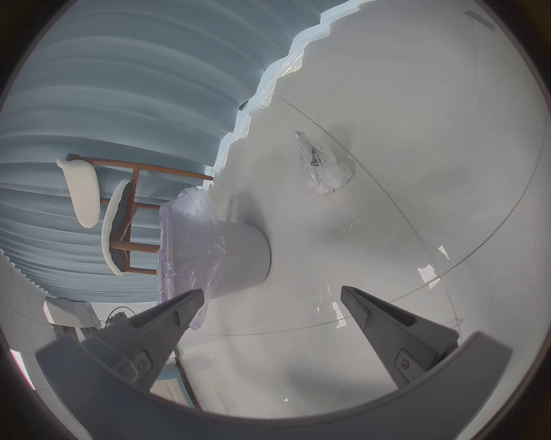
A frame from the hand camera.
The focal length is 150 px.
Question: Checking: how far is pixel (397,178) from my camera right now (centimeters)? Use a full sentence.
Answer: Pixel (397,178) lies at roughly 18.8 centimeters from the camera.

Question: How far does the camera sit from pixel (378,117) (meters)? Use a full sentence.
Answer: Relative to the camera, pixel (378,117) sits at a depth of 0.205 meters.

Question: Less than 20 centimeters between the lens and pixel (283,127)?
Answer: No

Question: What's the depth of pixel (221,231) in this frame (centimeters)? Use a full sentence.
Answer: Pixel (221,231) lies at roughly 25.8 centimeters from the camera.

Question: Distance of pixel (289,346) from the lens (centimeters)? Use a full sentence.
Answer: The depth of pixel (289,346) is 29.9 centimeters.

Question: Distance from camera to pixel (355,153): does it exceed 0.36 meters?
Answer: No

